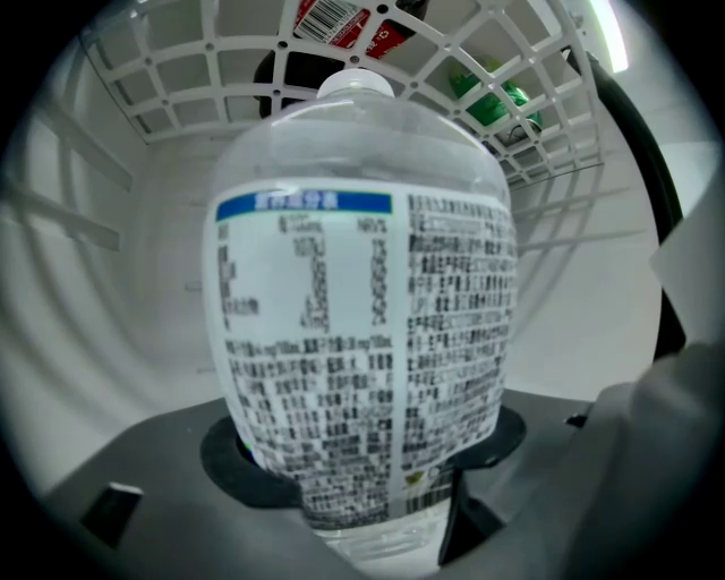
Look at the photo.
**At what distance from the camera does the surface at column 518, row 350 appear (meters)? Answer in JSON.**
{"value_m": 0.166}

